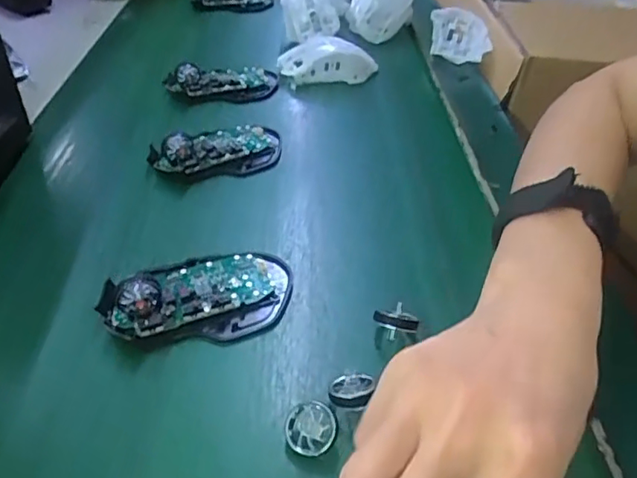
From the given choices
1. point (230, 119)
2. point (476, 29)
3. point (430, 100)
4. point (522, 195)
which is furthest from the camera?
point (476, 29)

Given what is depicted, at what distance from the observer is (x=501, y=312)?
23.1cm

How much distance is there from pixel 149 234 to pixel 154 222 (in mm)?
14

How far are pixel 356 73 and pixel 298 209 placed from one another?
0.263m

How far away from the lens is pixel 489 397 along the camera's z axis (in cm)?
18.9

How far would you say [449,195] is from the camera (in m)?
0.474

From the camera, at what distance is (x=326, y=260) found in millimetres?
400

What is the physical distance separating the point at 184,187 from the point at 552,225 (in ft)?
0.969

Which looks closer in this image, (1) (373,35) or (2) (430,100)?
(2) (430,100)

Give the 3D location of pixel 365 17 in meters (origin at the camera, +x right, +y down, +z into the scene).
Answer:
(0.064, -0.302, 0.763)

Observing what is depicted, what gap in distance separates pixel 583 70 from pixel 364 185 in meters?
0.331

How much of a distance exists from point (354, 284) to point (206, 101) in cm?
30.3

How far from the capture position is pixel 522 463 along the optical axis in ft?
0.574

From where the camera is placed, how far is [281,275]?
375 millimetres

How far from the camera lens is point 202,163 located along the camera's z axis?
472mm

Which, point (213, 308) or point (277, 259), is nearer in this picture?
point (213, 308)

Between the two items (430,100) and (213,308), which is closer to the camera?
(213,308)

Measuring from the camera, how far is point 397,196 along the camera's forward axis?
1.570 ft

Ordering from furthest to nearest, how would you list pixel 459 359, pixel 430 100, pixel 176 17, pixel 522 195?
pixel 176 17 > pixel 430 100 > pixel 522 195 > pixel 459 359

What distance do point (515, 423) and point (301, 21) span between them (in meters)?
0.658

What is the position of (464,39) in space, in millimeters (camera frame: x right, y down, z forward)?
(196, -268, 753)

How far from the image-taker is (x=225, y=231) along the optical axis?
412 mm

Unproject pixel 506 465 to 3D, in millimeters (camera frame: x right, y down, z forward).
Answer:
(59, 72, 177)
